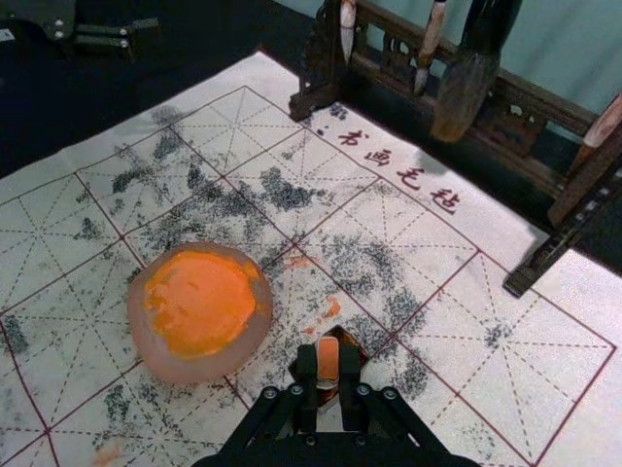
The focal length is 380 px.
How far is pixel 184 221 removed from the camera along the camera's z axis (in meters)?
0.313

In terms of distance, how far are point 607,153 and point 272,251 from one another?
0.217 meters

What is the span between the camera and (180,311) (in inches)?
9.86

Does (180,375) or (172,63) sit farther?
(172,63)

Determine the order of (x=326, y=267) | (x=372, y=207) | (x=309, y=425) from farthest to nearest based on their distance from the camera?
(x=372, y=207) → (x=326, y=267) → (x=309, y=425)

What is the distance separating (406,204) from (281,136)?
0.139 meters

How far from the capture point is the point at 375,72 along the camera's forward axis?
0.322 m

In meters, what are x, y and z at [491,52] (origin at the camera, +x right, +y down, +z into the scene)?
(0.104, -0.103, 0.215)

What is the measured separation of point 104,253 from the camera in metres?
0.299

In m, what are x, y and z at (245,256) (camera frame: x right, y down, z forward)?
(-0.045, 0.016, 0.272)

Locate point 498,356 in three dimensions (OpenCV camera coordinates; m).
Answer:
(0.119, 0.077, 0.239)

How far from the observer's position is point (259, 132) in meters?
0.372

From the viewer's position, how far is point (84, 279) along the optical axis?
0.286 m

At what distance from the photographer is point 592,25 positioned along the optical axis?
0.968 feet

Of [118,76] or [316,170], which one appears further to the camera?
[118,76]

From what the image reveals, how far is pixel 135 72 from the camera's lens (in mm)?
441

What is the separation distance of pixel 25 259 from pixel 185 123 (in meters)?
0.186

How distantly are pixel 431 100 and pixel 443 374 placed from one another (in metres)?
0.200

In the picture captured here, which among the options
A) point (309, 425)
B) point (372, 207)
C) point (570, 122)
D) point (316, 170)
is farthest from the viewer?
point (316, 170)

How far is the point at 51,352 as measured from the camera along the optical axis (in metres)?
0.253

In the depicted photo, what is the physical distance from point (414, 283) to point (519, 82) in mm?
144

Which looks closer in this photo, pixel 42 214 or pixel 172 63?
pixel 42 214

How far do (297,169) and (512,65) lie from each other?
22.3cm
